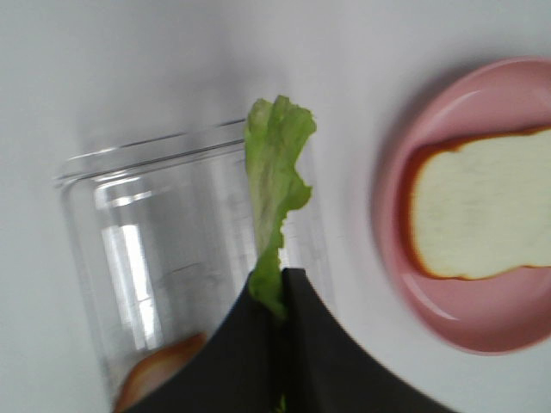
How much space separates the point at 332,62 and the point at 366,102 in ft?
0.119

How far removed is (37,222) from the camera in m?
0.256

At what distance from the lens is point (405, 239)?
297 millimetres

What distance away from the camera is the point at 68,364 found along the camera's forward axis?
26.7cm

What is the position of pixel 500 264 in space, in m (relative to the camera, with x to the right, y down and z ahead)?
(0.161, 0.055, 0.304)

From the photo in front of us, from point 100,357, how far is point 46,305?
0.047 m

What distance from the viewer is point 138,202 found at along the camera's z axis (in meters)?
0.268

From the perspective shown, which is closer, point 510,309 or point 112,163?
point 112,163

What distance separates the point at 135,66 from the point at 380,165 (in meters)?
0.175

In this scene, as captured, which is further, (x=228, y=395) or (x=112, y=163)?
(x=112, y=163)

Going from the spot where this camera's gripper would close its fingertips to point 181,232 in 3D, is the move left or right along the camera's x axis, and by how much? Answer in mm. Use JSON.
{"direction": "left", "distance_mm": 60}

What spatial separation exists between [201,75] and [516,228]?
0.789 feet

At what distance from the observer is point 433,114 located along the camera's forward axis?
0.939 ft

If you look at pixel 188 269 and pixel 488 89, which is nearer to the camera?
pixel 188 269

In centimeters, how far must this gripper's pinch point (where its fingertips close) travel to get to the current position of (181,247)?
16.8

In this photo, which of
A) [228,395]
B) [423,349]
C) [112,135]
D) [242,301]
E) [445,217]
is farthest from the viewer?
[423,349]

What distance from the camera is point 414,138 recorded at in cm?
28.7

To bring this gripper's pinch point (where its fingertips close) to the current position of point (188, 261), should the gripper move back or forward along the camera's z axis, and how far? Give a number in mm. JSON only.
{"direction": "forward", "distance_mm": 158}

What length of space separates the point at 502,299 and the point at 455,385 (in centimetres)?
7.7

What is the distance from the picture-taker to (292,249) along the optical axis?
0.963ft

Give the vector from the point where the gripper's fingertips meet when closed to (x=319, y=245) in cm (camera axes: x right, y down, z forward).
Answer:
(3.2, 0.9, 17.8)

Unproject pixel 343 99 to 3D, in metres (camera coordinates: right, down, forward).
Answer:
(0.048, -0.061, 0.291)

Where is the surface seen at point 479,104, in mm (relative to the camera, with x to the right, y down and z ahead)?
(146, -59, 305)

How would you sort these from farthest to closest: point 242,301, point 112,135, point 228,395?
point 112,135 → point 242,301 → point 228,395

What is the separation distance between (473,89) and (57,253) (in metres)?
0.292

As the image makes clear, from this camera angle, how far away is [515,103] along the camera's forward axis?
312 millimetres

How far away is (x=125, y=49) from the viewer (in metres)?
0.258
